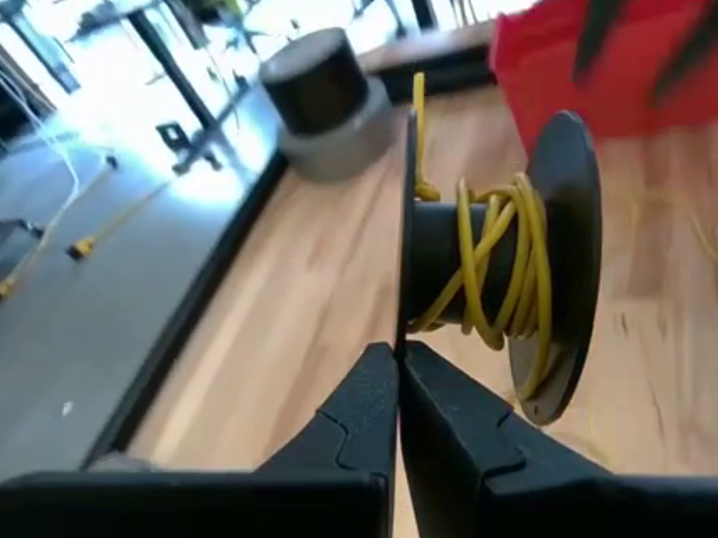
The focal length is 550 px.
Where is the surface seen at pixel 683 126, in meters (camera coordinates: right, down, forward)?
(0.270, -0.118, 0.464)

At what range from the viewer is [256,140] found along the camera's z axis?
287.5 centimetres

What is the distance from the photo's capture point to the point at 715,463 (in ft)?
0.936

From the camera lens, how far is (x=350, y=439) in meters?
0.066

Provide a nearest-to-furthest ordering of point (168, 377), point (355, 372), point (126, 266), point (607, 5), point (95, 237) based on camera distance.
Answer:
point (355, 372) → point (607, 5) → point (168, 377) → point (126, 266) → point (95, 237)

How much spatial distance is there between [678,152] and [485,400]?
453 millimetres

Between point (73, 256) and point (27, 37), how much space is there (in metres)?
2.191

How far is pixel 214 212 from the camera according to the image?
2475 millimetres

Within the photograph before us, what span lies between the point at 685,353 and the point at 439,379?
0.308 m

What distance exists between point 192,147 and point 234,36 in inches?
30.98

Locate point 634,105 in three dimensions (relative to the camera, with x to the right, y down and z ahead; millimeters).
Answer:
(232, -138, 468)

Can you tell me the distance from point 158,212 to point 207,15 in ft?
4.468

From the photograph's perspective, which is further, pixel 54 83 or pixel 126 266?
pixel 54 83

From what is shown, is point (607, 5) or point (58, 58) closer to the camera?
point (607, 5)

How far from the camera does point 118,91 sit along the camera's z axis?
4213 mm

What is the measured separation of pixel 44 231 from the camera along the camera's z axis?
3.141 m

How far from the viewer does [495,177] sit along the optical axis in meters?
0.537

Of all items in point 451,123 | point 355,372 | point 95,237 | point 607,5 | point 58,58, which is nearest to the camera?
point 355,372

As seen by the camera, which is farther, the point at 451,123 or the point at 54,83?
the point at 54,83

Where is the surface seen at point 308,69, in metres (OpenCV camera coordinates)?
(-0.051, -0.200, 0.548)

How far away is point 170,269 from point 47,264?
40.16 inches

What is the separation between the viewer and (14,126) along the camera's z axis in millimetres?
4006

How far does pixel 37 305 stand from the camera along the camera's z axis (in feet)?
8.306
